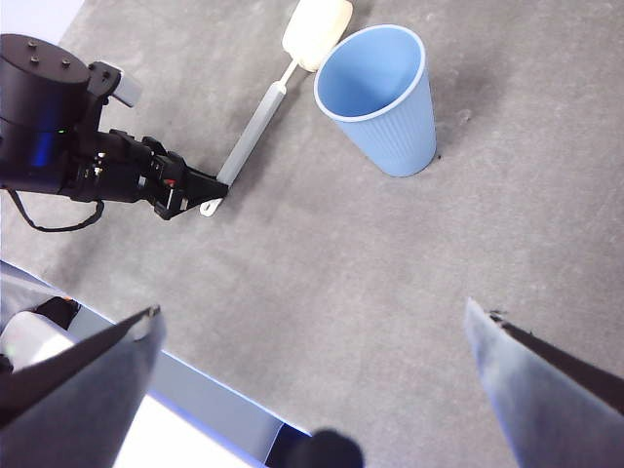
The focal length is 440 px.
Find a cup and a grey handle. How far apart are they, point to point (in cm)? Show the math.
Cup: pixel (371, 83), depth ~ 37.0 cm
Grey handle: pixel (276, 92), depth ~ 48.7 cm
Gap across the image ~ 9.7 cm
Depth gap = 48.7 - 37.0 = 11.7 cm
Distance = sqrt(gap across the image**2 + depth gap**2) = sqrt(9.7**2 + 11.7**2) = 15.2 cm
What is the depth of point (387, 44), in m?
0.335
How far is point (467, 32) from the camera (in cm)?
42.5
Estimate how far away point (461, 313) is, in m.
0.330
